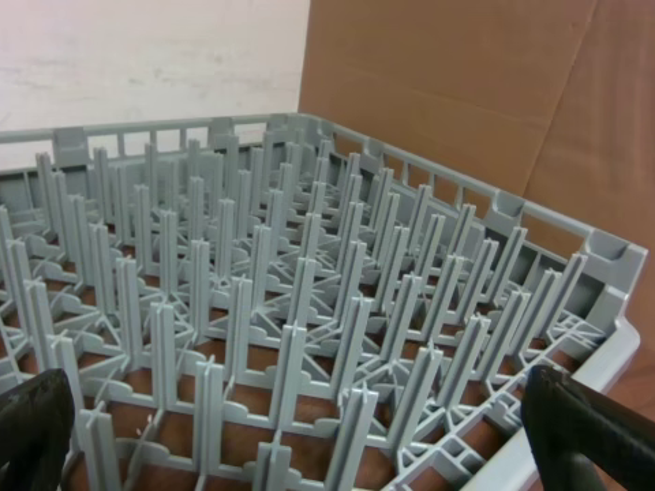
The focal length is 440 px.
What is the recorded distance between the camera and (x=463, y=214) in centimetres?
49.8

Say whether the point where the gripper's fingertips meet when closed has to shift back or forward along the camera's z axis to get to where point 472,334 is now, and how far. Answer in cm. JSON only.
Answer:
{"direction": "forward", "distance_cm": 19.6}

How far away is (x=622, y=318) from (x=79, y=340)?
0.454 meters

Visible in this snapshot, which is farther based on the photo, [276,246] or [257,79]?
[257,79]

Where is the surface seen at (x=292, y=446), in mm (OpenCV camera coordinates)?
(-21, 120, 263)

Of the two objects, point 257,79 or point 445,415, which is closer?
point 445,415

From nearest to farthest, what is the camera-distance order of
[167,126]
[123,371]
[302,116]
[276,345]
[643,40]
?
[123,371], [276,345], [643,40], [167,126], [302,116]

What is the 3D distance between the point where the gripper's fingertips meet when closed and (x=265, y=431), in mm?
193

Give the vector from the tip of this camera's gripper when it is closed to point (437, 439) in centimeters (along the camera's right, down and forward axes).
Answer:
(7.7, 9.0, 19.4)

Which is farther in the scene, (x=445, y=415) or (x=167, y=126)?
(x=167, y=126)

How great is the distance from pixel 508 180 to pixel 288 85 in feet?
1.281

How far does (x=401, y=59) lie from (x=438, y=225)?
0.882ft

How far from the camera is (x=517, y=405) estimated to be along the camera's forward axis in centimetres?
32.0

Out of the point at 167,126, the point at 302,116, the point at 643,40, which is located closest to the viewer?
the point at 643,40

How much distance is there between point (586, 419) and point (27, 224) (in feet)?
1.611

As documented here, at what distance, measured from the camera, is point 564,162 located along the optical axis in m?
0.459

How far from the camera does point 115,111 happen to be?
557 mm

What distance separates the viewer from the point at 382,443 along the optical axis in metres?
0.272

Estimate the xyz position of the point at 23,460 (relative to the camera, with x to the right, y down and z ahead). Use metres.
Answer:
(-0.056, 0.040, 0.078)

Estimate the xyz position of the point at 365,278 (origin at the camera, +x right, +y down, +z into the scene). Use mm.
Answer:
(37, 33, 444)

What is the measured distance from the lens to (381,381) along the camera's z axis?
1.059 ft

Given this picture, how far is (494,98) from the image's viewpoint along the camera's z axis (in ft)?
1.631

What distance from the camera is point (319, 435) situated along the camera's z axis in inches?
10.72

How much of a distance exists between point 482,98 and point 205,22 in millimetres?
374

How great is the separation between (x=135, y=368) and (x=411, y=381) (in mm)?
187

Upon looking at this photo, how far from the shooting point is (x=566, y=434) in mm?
83

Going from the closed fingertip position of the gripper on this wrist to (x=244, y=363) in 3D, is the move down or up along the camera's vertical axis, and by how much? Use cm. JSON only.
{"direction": "down", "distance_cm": 4.5}
